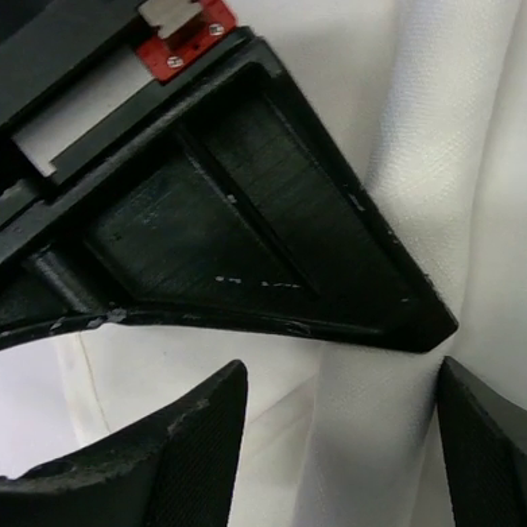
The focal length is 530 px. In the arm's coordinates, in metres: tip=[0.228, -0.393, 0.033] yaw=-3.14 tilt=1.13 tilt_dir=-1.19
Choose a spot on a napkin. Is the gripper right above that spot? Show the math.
Napkin: at (433, 154)
Spot straight below the gripper: (337, 370)
Gap right in the image ≈ 0.031 m
Gap up in the image ≈ 0.056 m
Image right, in the arm's axes = (cos(yaw), sin(yaw)) = (cos(-3.14), sin(-3.14)) = (-1.000, -0.002)
Image up, in the arm's axes = (-sin(yaw), cos(yaw)) = (0.002, -1.000)
Move = gap right * image right + gap up * image up = 0.031 * (-1.000, -0.002) + 0.056 * (0.002, -1.000) = (-0.031, -0.056) m
New position = tip + move = (0.228, -0.393) + (-0.031, -0.056) = (0.197, -0.449) m
Length of the move = sqrt((-0.031)^2 + (-0.056)^2) = 0.064 m
Lined up (within 0.02 m)? 0.064 >= 0.02, so no
